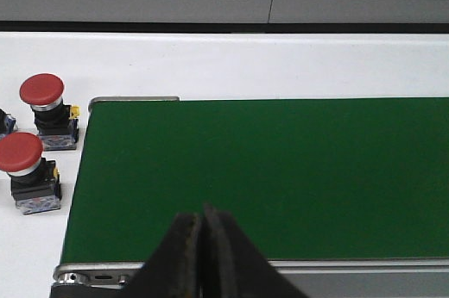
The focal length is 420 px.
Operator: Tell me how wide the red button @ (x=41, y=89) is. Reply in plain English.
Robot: I'd say 1.4 inches.
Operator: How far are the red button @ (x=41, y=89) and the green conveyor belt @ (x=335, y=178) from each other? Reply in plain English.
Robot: Best guess: 10.1 inches.
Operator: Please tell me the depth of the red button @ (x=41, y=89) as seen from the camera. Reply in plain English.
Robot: 14.7 inches or so.
